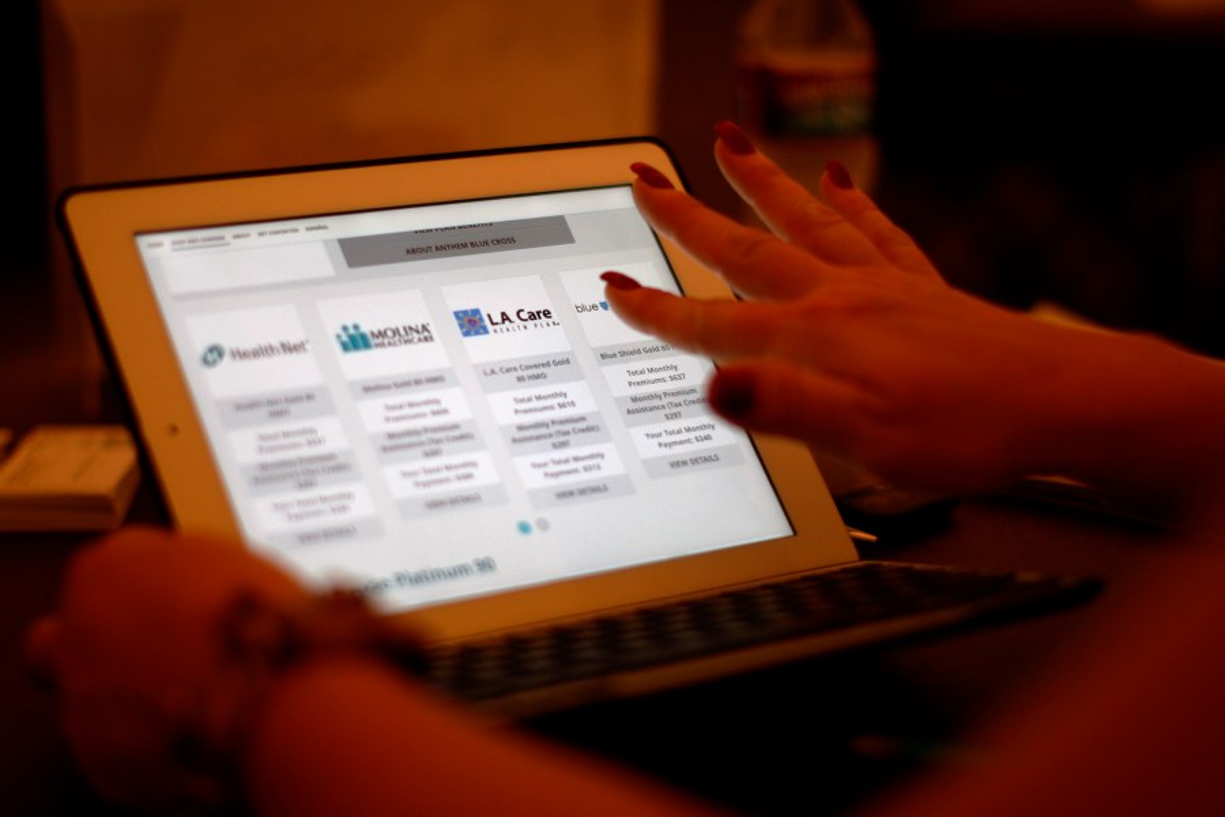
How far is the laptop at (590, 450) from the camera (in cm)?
123.1
